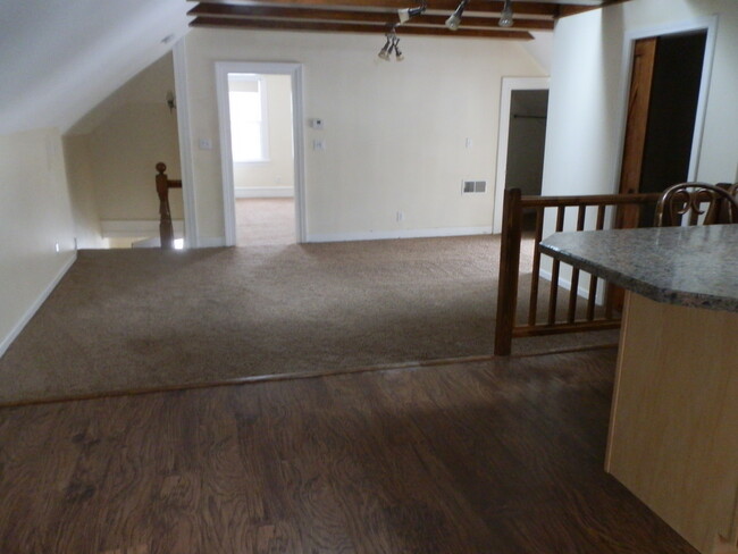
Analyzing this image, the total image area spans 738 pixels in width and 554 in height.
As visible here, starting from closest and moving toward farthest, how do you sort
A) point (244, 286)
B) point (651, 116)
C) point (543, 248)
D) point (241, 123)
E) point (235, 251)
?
point (543, 248) < point (651, 116) < point (244, 286) < point (235, 251) < point (241, 123)

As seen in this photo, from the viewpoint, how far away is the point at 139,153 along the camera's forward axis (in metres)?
7.63

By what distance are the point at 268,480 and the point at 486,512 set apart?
805 millimetres

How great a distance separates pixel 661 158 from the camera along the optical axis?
450 cm

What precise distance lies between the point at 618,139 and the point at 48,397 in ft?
12.9

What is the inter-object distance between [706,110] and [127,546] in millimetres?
3625

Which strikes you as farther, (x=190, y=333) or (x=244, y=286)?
(x=244, y=286)

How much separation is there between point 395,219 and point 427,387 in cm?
410

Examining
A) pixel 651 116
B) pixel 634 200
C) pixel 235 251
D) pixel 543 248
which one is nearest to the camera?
pixel 543 248

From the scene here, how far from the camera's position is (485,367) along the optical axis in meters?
3.22

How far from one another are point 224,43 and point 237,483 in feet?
16.3

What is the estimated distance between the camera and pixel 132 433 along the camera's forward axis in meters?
2.57

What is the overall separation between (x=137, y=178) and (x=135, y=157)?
27 cm

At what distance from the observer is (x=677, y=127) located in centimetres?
445

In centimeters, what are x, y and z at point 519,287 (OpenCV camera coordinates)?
(127, 9, 500)

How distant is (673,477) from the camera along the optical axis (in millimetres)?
1926

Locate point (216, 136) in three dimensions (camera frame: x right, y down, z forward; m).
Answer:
(-1.58, -1.45, 6.16)

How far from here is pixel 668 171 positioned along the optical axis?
180 inches

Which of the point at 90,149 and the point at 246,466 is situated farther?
the point at 90,149

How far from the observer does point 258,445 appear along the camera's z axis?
2475 millimetres

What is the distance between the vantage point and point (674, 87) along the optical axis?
431cm

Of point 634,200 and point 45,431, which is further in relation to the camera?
point 634,200

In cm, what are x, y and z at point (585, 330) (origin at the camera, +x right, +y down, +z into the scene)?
(126, 32, 348)
